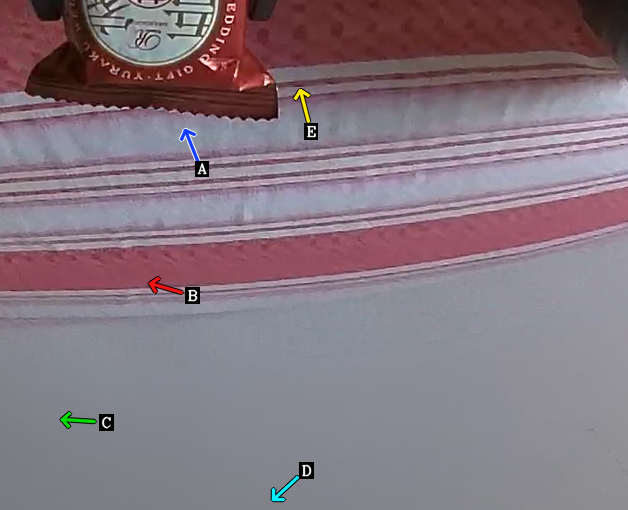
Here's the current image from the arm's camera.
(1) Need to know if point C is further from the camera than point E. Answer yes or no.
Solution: yes
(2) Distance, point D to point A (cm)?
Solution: 22.2 cm
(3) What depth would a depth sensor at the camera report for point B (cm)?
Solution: 31.8 cm
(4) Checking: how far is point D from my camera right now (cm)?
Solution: 30.0 cm
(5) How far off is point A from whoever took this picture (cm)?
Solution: 20.9 cm
